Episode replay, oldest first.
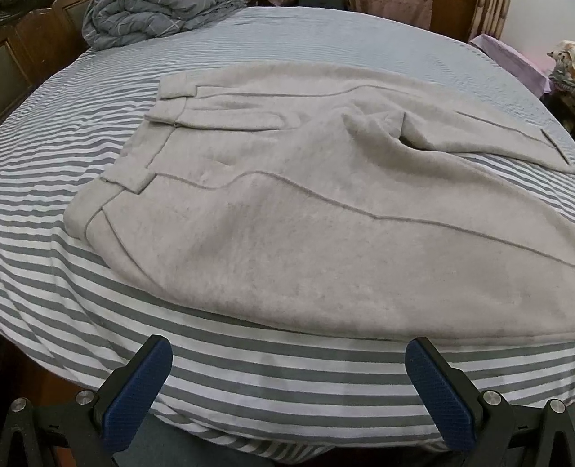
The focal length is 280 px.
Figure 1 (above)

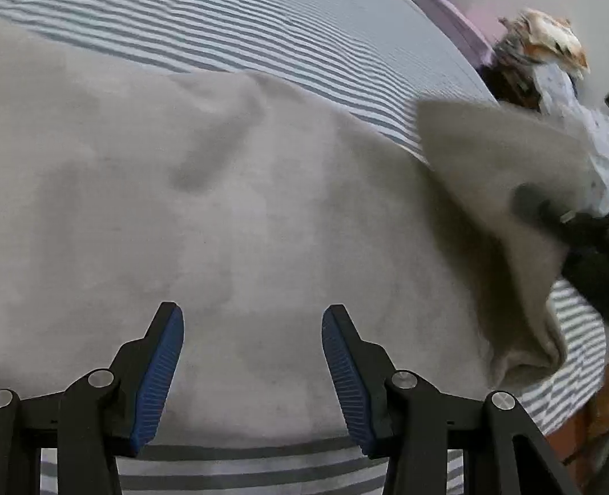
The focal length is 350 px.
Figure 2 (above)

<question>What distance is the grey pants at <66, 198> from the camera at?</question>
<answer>14.6 centimetres.</answer>
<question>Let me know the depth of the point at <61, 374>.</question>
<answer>12.1 centimetres.</answer>
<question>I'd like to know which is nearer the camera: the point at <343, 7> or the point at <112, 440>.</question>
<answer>The point at <112, 440>.</answer>
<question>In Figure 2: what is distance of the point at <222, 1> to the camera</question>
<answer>36.9 centimetres.</answer>
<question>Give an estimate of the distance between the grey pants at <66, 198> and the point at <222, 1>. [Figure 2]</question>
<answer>37.4 centimetres.</answer>
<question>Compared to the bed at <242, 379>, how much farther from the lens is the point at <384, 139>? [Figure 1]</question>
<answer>9.6 centimetres.</answer>
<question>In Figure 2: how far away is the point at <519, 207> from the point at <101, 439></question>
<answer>23.9 centimetres.</answer>
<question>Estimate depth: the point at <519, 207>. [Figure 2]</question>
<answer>19.7 centimetres.</answer>
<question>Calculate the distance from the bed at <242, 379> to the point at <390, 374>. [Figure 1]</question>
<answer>11.6 centimetres.</answer>
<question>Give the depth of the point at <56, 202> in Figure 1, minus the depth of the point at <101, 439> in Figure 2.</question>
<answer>21.2 centimetres.</answer>
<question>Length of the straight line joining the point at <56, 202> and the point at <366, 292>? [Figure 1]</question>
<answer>38.2 centimetres.</answer>
